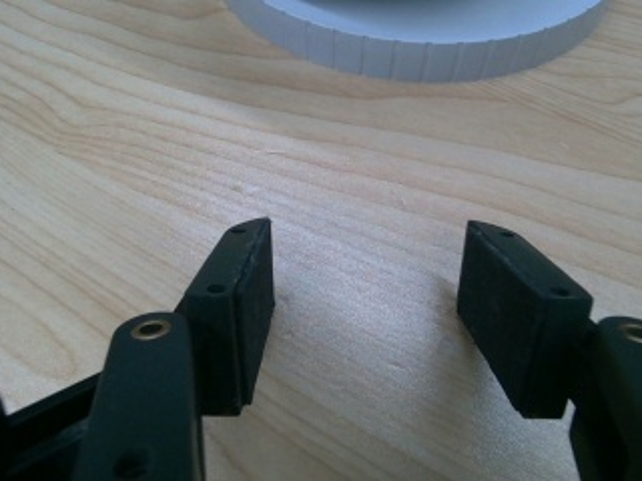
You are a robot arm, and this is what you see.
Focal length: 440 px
Which object has the greater depth, the surface at (x=566, y=325) or the surface at (x=271, y=411)?
Options: the surface at (x=271, y=411) | the surface at (x=566, y=325)
the surface at (x=271, y=411)
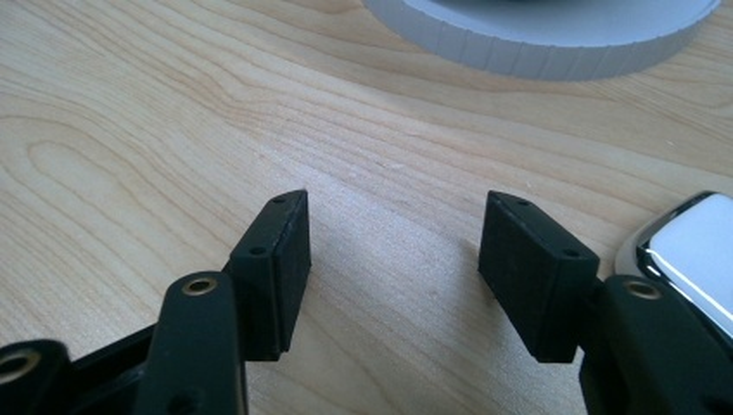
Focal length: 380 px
Which object has the greater depth, the surface at (x=170, y=199) or the surface at (x=538, y=248)?
Options: the surface at (x=170, y=199) | the surface at (x=538, y=248)
the surface at (x=170, y=199)
